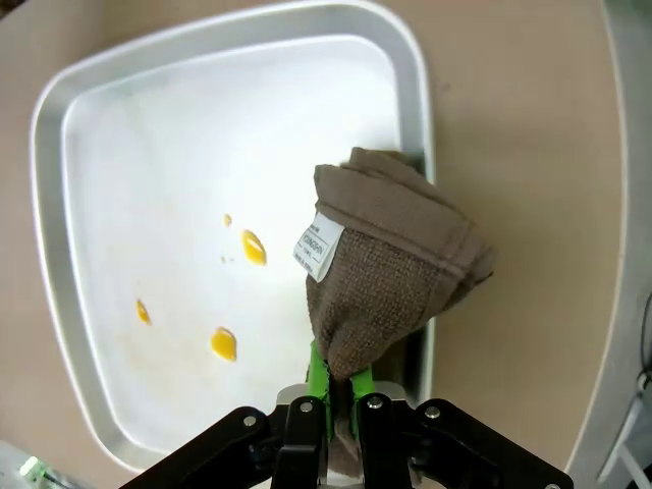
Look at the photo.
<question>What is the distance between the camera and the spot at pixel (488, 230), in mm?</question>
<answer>215 mm.</answer>
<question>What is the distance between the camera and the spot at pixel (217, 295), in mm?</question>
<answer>251 mm.</answer>
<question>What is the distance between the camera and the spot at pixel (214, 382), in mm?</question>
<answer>268 mm.</answer>
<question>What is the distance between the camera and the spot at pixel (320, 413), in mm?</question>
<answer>99 mm.</answer>
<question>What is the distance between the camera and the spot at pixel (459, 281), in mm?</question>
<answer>112 mm.</answer>
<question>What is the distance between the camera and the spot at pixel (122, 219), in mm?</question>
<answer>250 mm.</answer>
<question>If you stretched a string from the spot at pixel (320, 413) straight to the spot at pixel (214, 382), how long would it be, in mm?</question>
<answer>197 mm.</answer>
